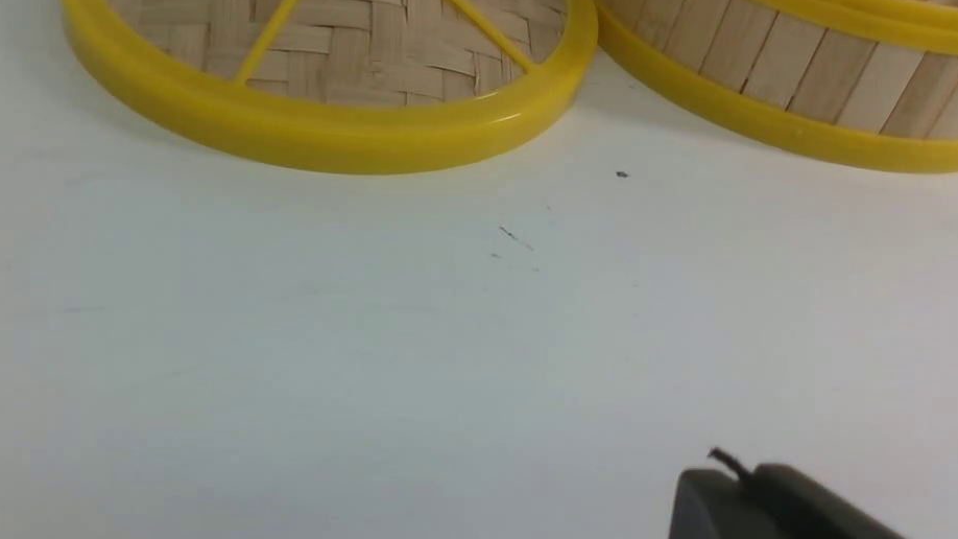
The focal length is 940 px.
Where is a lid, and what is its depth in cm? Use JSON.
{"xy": [333, 28], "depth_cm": 33.4}
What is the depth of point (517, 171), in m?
0.34
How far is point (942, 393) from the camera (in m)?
0.28
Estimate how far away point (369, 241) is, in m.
0.30
